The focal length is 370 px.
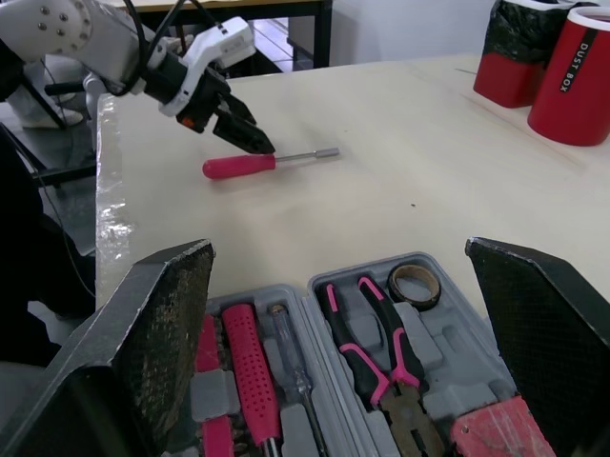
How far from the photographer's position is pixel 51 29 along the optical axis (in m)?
0.286

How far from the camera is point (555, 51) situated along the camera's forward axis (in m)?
0.497

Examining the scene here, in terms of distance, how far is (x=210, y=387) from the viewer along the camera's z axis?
0.233m

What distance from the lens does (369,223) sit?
384 mm

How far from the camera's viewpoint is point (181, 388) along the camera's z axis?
7.4 cm

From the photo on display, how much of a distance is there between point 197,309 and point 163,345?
0.020 metres

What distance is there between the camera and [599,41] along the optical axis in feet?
1.454

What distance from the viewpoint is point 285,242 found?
14.16 inches

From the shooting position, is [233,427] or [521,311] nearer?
[521,311]

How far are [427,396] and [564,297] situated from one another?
7.85 inches

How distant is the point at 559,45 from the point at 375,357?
50.3 centimetres

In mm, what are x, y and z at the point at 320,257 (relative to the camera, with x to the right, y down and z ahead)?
(13, 24, 344)

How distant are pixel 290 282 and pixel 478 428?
0.565ft

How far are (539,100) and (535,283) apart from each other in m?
0.586

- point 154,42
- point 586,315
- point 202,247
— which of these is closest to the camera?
point 586,315

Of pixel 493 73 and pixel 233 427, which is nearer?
pixel 233 427

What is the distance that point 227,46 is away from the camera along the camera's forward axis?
0.362 metres

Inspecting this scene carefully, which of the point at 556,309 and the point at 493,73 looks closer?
the point at 556,309

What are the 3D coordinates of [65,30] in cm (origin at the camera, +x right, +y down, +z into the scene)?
(-19.3, -16.1, 29.1)

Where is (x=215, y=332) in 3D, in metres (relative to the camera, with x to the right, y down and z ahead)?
(-0.065, 0.073, 0.265)

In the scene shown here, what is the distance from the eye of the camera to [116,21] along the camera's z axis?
1.035ft

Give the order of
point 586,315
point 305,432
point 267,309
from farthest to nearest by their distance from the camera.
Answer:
point 267,309, point 305,432, point 586,315

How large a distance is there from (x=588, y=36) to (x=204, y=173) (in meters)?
0.500
